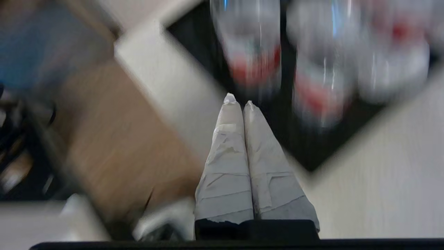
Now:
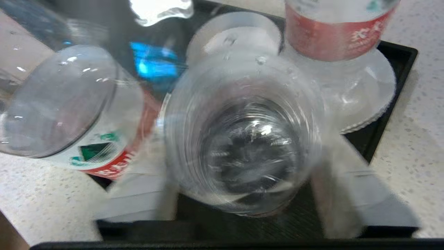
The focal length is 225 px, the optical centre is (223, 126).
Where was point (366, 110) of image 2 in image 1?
[402, 86]
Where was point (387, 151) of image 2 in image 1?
[405, 115]
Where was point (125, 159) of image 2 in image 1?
[261, 66]
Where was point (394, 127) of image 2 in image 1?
[416, 103]
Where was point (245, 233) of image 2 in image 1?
[299, 137]
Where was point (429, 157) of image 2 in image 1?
[431, 125]
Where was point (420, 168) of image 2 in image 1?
[422, 129]
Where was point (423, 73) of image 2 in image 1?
out of view
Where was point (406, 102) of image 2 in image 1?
[431, 90]
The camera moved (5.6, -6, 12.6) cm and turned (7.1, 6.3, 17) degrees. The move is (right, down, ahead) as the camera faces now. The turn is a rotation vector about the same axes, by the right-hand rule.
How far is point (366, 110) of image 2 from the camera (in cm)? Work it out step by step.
Match in image 1: (402, 86)
Lens distortion: small
Without the rotation = (402, 86) rotated by (-7.1, -6.3, -17) degrees = (348, 74)
Parallax in y = 74 - 110 = -36 px
Pixels from centre = 74 - 126 = -52 px
Depth = (focal length * move down - pixels from centre * move ahead) / parallax = (225 * (-6) - (-52) * 12.6) / (-36) = (-1350 - (-655.2)) / (-36) = -694.8 / (-36) = 19.3 cm
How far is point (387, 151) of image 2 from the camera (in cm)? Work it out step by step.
Match in image 1: (405, 115)
Lens distortion: small
Without the rotation = (405, 115) rotated by (-7.1, -6.3, -17) degrees = (360, 97)
Parallax in y = 97 - 151 = -54 px
Pixels from centre = 97 - 126 = -29 px
Depth = (focal length * move down - pixels from centre * move ahead) / parallax = (225 * (-6) - (-29) * 12.6) / (-54) = (-1350 - (-365.4)) / (-54) = -984.6 / (-54) = 18.2 cm
